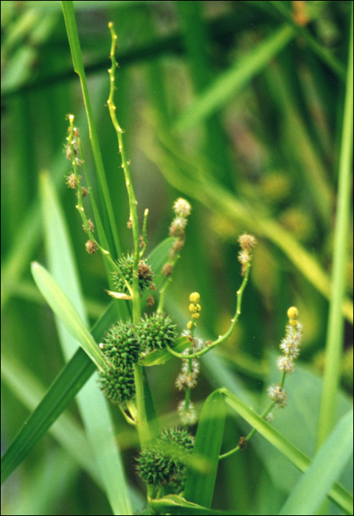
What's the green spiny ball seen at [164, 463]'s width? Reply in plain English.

The green spiny ball seen at [164, 463]: about 2.5cm.

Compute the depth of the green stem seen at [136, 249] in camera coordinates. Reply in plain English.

I'd say 27.8cm.

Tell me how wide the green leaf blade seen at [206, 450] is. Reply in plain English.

That'd be about 1.0cm.

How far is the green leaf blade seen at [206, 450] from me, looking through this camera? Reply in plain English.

Maybe 27.7cm.

